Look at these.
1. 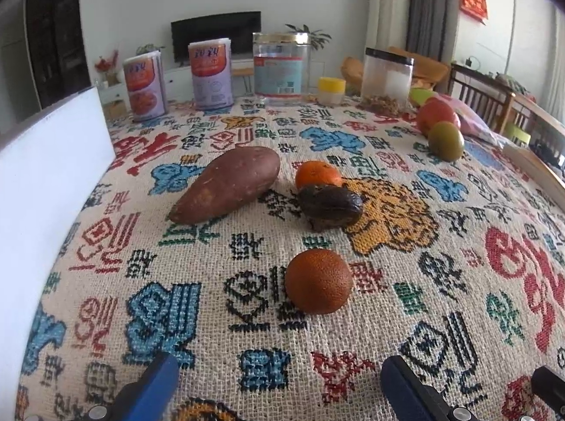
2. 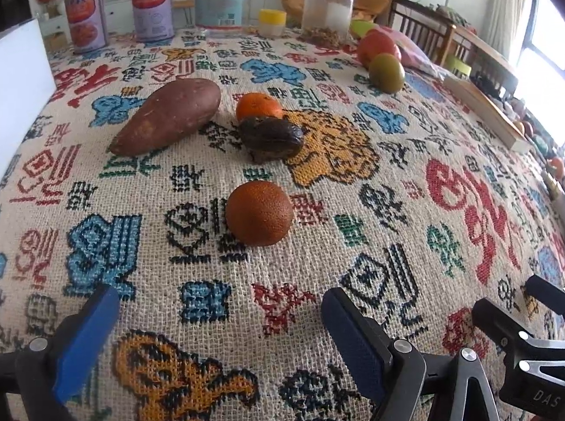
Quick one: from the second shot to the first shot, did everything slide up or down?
down
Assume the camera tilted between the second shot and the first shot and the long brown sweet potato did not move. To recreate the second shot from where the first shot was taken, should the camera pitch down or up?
down
